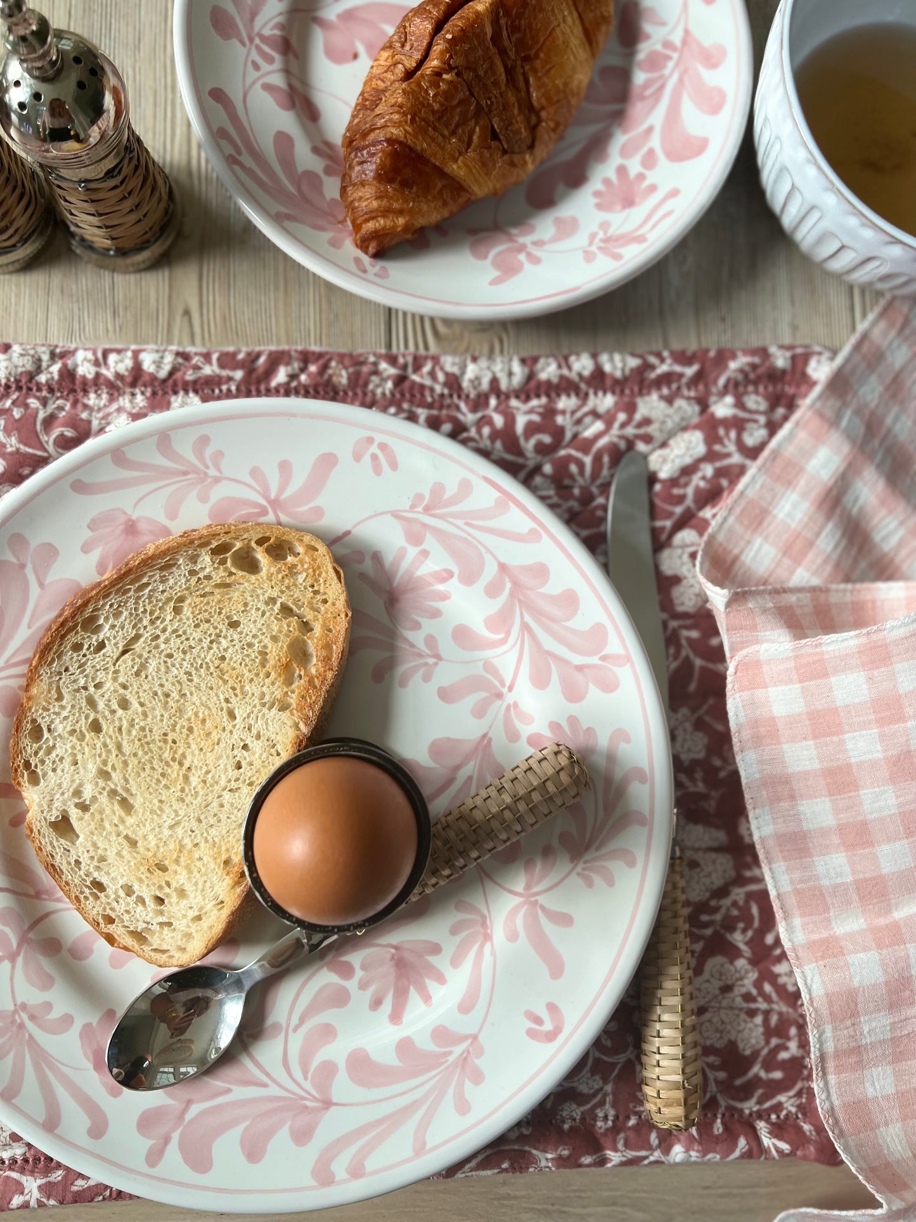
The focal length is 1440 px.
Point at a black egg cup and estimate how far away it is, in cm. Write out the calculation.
Pixel: (369, 758)
Edges: (274, 914), (391, 755)
Span in pixels = √((391 - 274)² + (914 - 755)²) = 197 px
Actual span ≈ 5.5 cm
Depth = focal length · actual span / span in pixels = 1440 · 5.5 / 197 = 40.2 cm
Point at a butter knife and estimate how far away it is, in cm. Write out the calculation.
Pixel: (670, 919)
Edges: (632, 450), (681, 1129)
Span in pixels = √((681 - 632)² + (1129 - 450)²) = 681 px
Actual span ≈ 21.2 cm
Depth = focal length · actual span / span in pixels = 1440 · 21.2 / 681 = 44.8 cm
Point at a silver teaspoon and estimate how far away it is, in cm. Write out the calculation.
Pixel: (220, 992)
Edges: (110, 1066), (568, 747)
Span in pixels = √((568 - 110)² + (1066 - 747)²) = 558 px
Actual span ≈ 16.6 cm
Depth = focal length · actual span / span in pixels = 1440 · 16.6 / 558 = 42.8 cm
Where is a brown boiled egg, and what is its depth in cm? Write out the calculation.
Pixel: (335, 841)
Edges: (298, 917), (373, 764)
Span in pixels = √((373 - 298)² + (917 - 764)²) = 170 px
Actual span ≈ 4.6 cm
Depth = focal length · actual span / span in pixels = 1440 · 4.6 / 170 = 39.0 cm
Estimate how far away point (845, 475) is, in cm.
48.5
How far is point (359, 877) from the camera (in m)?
0.384
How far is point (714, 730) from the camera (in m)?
0.479
